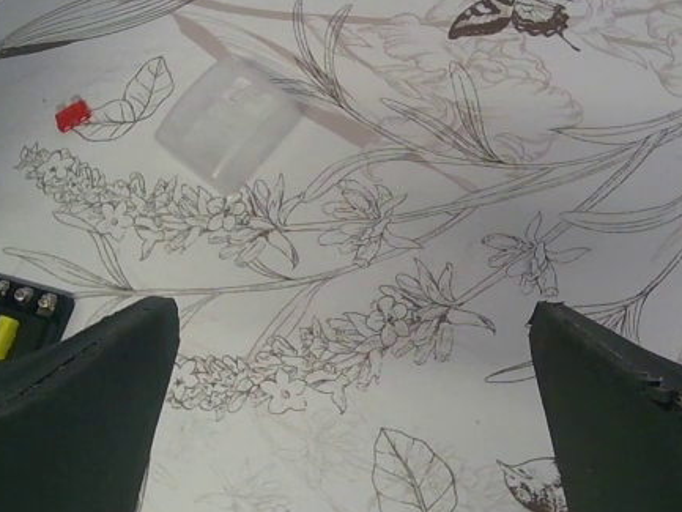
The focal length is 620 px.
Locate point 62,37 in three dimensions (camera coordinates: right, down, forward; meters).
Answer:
(-0.170, -0.134, 0.378)

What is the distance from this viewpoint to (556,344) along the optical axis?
131mm

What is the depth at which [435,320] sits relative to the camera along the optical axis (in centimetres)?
27.6

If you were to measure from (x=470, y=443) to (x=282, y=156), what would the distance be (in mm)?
166

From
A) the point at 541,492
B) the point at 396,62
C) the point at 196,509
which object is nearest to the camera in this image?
the point at 541,492

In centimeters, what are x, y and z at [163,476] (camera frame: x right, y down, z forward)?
(-7.9, 9.8, 28.0)

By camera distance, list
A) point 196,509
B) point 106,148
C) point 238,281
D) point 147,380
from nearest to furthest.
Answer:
point 147,380 < point 196,509 < point 238,281 < point 106,148

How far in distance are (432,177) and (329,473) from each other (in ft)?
0.47

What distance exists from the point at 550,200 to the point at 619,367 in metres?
0.20

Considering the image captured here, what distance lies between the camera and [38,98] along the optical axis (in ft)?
1.20

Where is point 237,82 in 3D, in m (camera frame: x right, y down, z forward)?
(-0.056, -0.094, 0.336)

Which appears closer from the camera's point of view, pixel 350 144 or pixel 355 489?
pixel 355 489

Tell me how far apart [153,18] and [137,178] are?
106 millimetres

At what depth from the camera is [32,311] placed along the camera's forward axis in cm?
31.2

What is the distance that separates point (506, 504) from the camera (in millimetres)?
247

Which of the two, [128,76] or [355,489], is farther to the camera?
[128,76]

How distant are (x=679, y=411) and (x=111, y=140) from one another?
0.33 meters

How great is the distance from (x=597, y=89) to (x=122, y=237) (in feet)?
0.82

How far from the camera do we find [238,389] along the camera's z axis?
11.21 inches

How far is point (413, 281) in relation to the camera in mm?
284

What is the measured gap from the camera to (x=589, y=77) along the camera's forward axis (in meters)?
0.30

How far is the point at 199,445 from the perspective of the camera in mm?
281

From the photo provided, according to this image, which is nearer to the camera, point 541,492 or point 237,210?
point 541,492
